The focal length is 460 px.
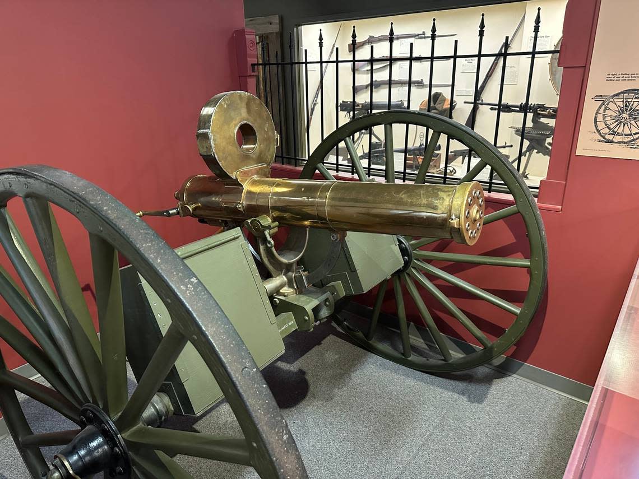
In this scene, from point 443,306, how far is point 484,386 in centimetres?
44

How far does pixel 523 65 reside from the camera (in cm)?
312

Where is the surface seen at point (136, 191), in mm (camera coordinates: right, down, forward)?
(-1017, -265, 2547)

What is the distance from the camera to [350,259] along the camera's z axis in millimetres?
1894

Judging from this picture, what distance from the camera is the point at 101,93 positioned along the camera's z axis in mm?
2283

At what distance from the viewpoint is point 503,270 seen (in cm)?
224

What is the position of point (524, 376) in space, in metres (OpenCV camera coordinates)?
(1.04, 0.69, 2.32)

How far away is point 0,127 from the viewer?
6.51 ft

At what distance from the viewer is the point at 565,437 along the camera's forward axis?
76.8 inches

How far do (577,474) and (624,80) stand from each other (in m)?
1.53

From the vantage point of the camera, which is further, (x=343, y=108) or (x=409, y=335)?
(x=343, y=108)

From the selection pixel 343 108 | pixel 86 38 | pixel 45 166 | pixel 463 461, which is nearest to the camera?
pixel 45 166

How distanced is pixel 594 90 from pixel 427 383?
1502 millimetres

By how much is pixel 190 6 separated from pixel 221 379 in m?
2.47

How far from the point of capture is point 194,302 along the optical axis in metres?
0.69

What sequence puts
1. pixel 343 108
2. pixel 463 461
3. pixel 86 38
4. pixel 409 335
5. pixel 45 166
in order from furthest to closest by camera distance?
pixel 343 108, pixel 409 335, pixel 86 38, pixel 463 461, pixel 45 166

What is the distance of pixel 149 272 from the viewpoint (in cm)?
71

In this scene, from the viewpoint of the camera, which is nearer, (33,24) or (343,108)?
(33,24)

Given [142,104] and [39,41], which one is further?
[142,104]

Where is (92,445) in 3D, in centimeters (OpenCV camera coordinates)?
(-50, 45, 100)

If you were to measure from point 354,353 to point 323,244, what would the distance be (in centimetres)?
86

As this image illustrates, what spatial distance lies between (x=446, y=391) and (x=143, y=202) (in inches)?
75.2

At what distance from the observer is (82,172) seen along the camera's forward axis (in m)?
2.30
